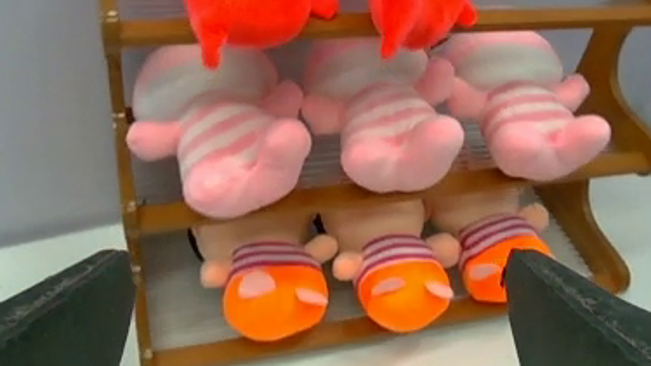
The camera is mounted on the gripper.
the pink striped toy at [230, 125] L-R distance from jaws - Left by 3.0 in.
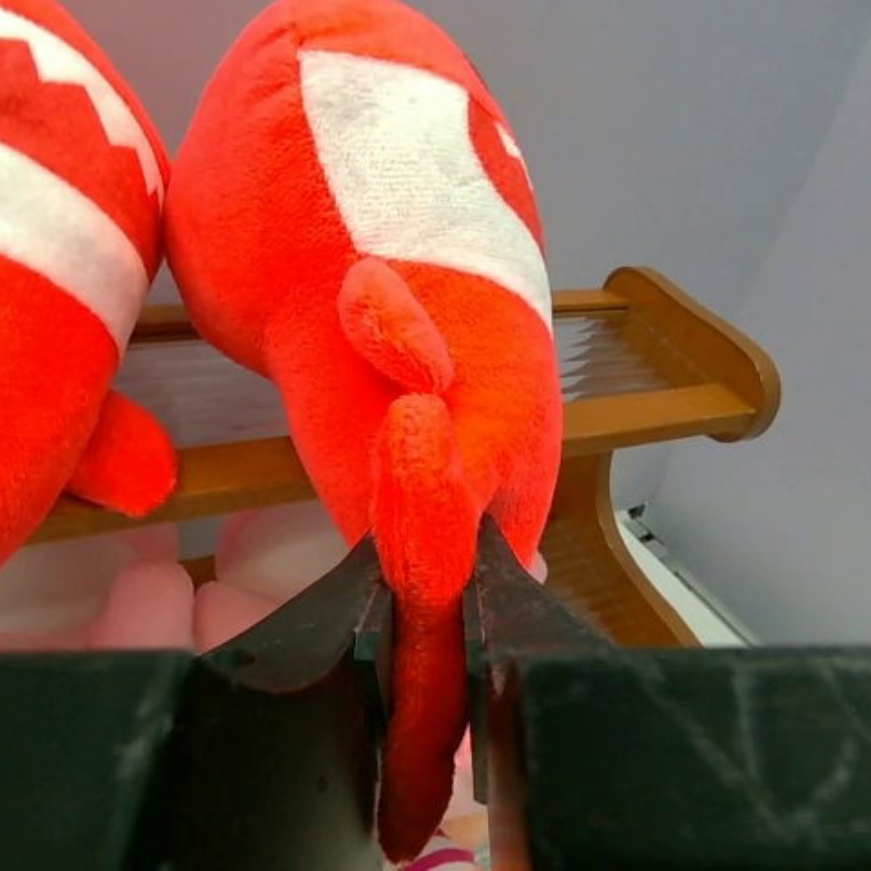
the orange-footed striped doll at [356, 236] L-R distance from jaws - Left by 0.7 in.
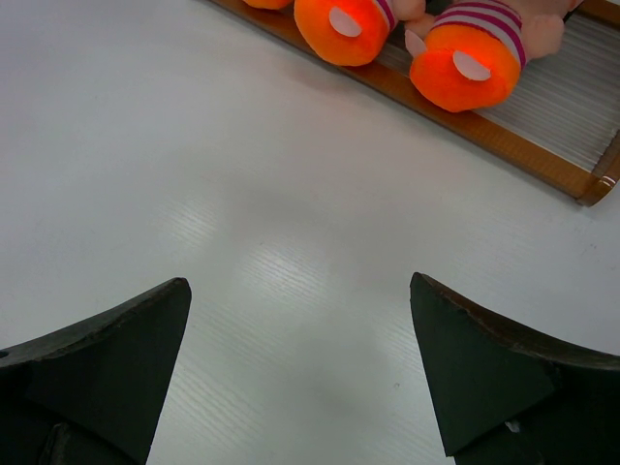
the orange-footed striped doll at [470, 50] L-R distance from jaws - Right by 4.7 in.
